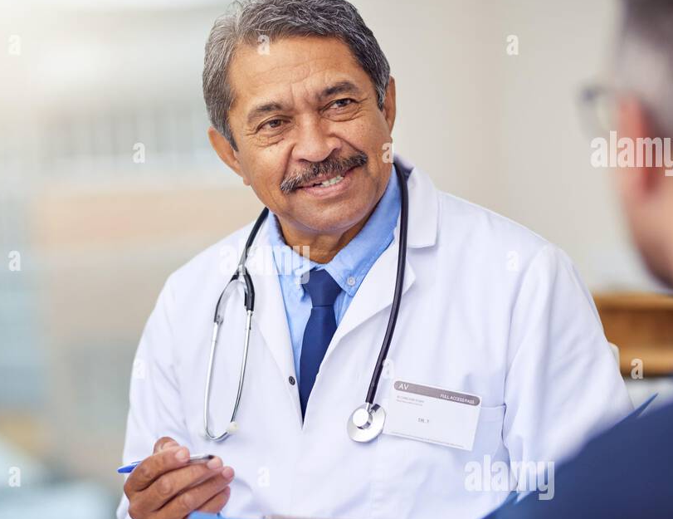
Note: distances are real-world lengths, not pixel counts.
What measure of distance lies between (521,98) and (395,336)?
71.8 inches

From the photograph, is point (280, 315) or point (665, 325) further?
point (665, 325)

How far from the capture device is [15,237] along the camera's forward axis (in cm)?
274

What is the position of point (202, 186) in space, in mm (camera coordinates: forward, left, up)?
(2891, 377, 205)

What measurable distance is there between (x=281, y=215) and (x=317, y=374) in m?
0.24

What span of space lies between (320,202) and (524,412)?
0.40 metres

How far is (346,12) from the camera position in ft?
4.78

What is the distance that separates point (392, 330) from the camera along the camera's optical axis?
141 centimetres

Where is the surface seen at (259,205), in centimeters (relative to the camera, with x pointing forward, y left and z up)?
(288, 22, 15)

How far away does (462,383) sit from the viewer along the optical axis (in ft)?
4.58

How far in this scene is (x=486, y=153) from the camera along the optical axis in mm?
3117

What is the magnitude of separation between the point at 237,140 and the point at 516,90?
69.2 inches

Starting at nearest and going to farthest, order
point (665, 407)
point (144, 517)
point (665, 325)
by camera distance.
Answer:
1. point (665, 407)
2. point (144, 517)
3. point (665, 325)

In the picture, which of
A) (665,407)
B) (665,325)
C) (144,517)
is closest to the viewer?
(665,407)

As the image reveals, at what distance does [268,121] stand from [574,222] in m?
1.79

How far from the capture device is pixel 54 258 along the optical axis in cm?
277

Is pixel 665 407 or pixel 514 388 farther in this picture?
pixel 514 388

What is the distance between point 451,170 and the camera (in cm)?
306

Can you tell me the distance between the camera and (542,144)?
3.09 meters

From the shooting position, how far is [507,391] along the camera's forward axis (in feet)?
4.60

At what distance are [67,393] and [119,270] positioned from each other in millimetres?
372

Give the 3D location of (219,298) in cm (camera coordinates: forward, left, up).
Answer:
(155, 18, -6)

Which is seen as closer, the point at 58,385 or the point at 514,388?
the point at 514,388
